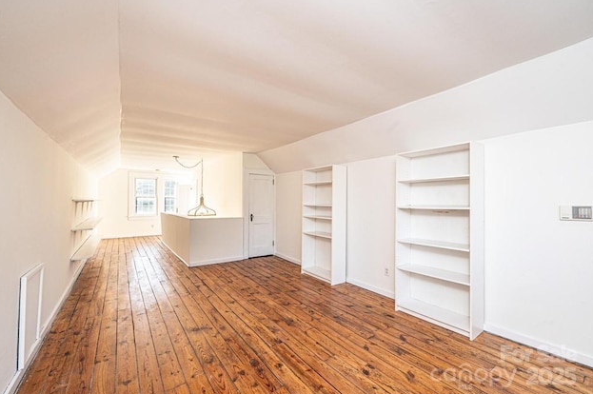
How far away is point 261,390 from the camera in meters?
1.85

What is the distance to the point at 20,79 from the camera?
161cm

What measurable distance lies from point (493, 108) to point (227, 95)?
252 cm

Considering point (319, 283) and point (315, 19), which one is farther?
point (319, 283)

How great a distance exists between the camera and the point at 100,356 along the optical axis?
226cm

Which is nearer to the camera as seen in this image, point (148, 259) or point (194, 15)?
point (194, 15)

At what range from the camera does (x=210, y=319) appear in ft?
9.72

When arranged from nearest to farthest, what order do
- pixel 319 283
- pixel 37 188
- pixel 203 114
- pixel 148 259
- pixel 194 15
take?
1. pixel 194 15
2. pixel 37 188
3. pixel 203 114
4. pixel 319 283
5. pixel 148 259

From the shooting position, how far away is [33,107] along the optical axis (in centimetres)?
205

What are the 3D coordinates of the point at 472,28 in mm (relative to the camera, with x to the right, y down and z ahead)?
(1075, -1032, 1625)

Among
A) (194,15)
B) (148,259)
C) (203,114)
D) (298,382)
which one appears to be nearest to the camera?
(194,15)

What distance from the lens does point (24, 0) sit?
3.60ft

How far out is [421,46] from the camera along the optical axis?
5.98 ft

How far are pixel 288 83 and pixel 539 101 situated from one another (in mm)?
2095

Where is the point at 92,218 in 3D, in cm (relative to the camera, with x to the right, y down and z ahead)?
(-468, 49, 601)

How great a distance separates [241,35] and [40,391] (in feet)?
9.22

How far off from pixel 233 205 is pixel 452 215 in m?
4.55

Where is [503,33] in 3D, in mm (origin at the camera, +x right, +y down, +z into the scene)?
(1303, -1031, 1681)

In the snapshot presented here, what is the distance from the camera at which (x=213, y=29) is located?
1640 millimetres

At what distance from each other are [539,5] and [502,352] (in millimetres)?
2631

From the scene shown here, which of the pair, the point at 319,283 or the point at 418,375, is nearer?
the point at 418,375

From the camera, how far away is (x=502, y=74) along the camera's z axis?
7.08 ft

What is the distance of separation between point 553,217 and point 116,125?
5158mm
